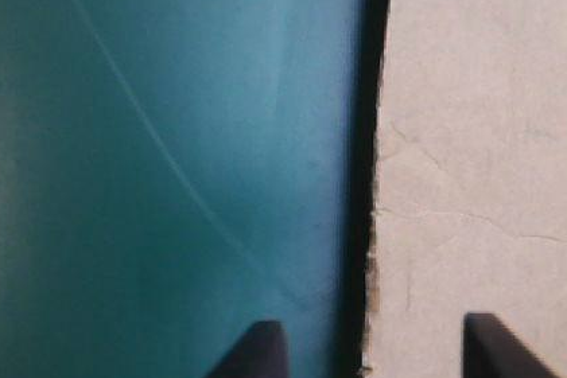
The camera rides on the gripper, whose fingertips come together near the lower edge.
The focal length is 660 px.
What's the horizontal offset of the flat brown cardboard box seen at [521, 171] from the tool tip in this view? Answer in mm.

51 mm right

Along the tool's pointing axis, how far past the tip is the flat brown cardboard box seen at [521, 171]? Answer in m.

0.110 m

